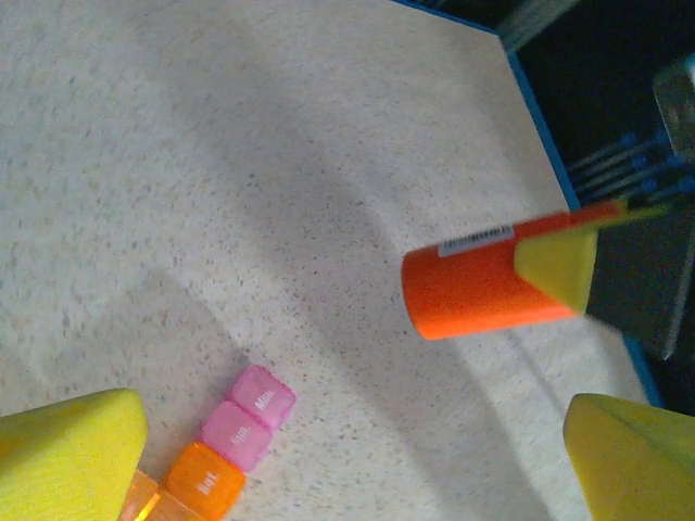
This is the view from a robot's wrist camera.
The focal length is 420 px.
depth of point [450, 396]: 39 cm
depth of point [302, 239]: 36 cm
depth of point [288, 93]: 40 cm
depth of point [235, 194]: 34 cm
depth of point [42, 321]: 24 cm
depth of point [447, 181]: 49 cm
